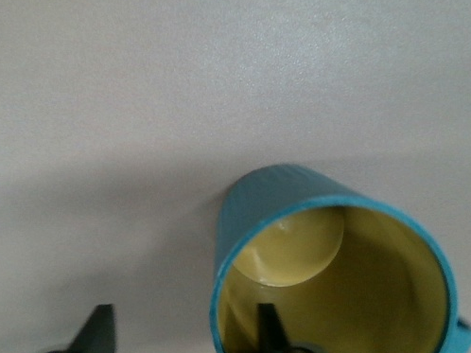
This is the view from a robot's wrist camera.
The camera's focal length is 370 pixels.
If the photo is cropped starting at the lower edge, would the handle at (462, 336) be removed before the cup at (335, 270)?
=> yes
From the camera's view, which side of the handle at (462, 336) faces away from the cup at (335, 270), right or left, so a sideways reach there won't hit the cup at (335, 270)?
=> right
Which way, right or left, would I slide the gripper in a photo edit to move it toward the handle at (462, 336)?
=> right
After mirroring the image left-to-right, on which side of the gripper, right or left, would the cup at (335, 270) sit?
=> left
